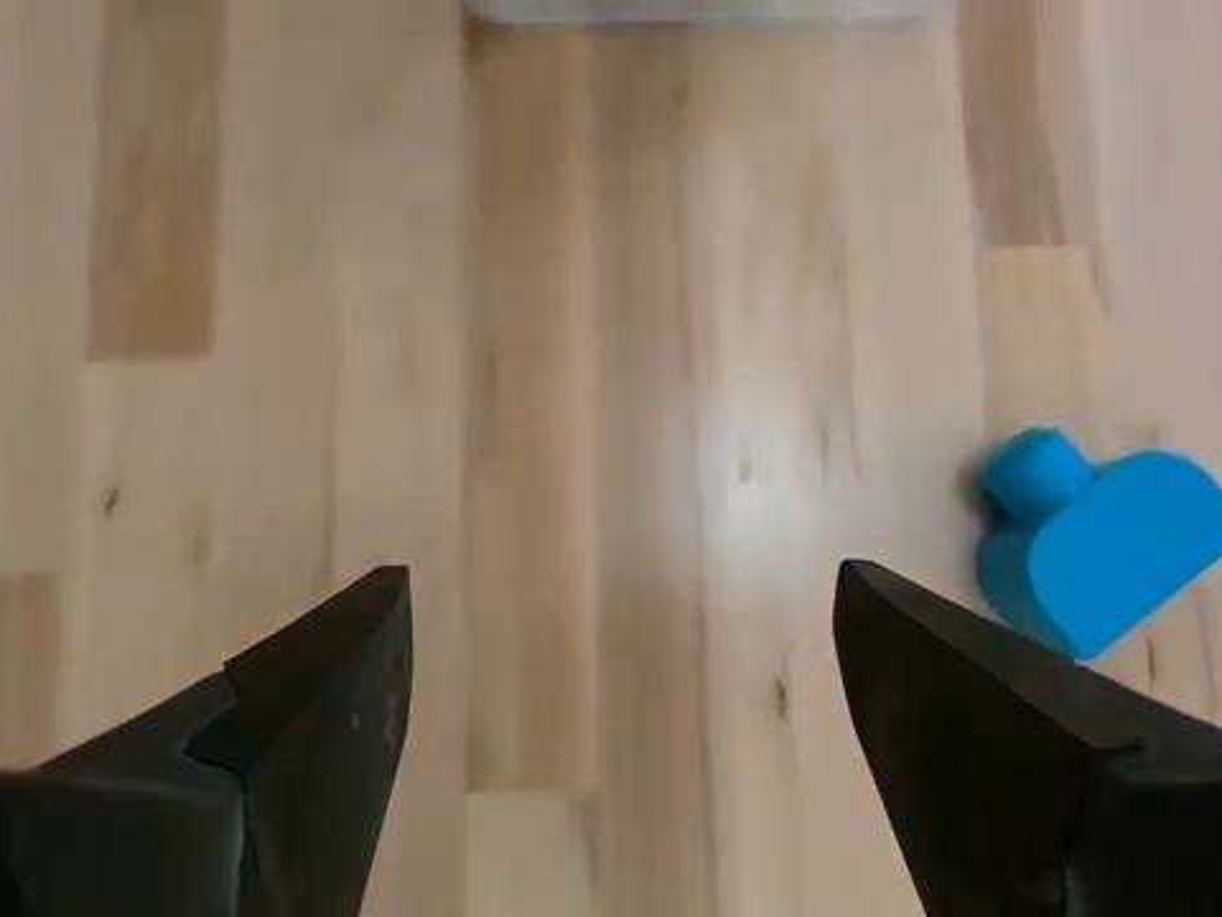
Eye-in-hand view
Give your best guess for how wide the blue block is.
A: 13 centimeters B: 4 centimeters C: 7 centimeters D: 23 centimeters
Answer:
C
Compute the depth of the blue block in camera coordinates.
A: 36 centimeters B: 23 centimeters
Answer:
B
